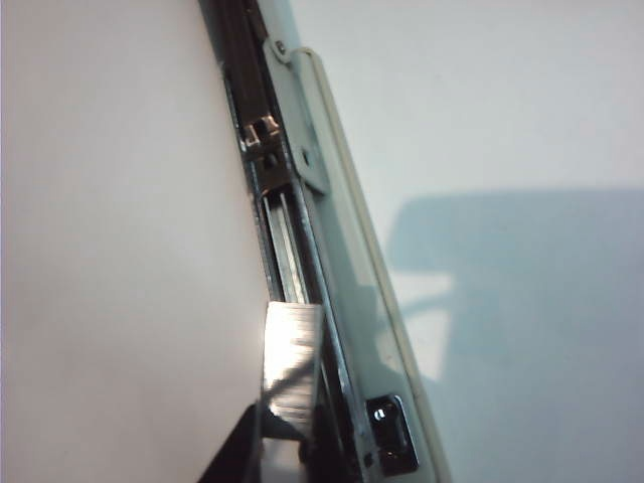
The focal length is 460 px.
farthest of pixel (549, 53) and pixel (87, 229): pixel (87, 229)
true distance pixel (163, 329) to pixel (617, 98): 17 centimeters
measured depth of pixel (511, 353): 13 centimeters
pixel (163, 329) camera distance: 18 centimeters
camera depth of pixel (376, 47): 16 centimeters
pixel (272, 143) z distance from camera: 14 centimeters
